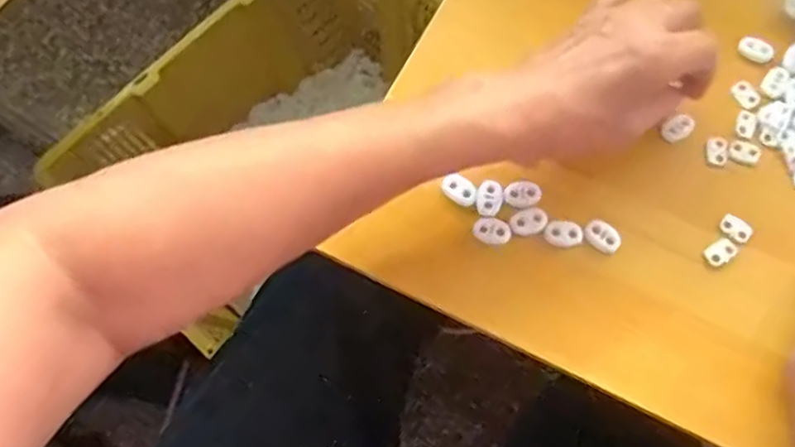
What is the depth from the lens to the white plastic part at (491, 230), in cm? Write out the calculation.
Edge pixels: (471, 231), (511, 231)
Real span across the view ≈ 2.4 cm
Apparent span = 511 − 471 = 40 px
Focal length ≈ 650 px
Distance from the camera = focal length × real span / apparent span = 650 × 2.4 / 40 = 39.0 cm
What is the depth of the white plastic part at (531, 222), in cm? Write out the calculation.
Edge pixels: (508, 220), (548, 220)
Real span across the view ≈ 2.4 cm
Apparent span = 548 − 508 = 40 px
Distance from the camera = focal length × real span / apparent span = 650 × 2.4 / 40 = 39.0 cm
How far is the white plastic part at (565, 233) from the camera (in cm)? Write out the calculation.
Edge pixels: (542, 234), (583, 234)
Real span across the view ≈ 2.5 cm
Apparent span = 583 − 542 = 41 px
Distance from the camera = focal length × real span / apparent span = 650 × 2.5 / 41 = 39.6 cm
